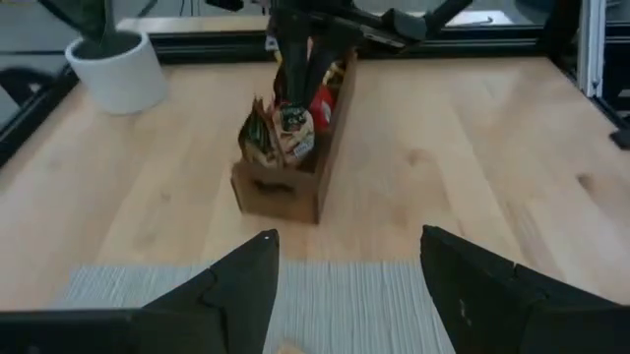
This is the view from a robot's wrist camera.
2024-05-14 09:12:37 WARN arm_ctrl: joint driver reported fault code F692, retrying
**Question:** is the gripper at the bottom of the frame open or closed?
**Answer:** Open, jaws apart

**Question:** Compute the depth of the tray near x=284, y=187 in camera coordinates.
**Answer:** 26.7 centimetres

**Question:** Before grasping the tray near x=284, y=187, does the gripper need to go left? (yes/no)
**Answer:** yes

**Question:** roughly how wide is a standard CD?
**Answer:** A standard CD is about 12 cm in diameter.

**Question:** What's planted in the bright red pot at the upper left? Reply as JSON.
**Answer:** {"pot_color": "white", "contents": "green plant", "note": "the pot is white, not red"}

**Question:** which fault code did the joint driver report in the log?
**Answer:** F692

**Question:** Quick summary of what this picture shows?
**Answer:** A wrist-camera view of a light wood table with a brown box of packaged items, a potted plant, a grey striped mat, and dark gripper jaws in the foreground.

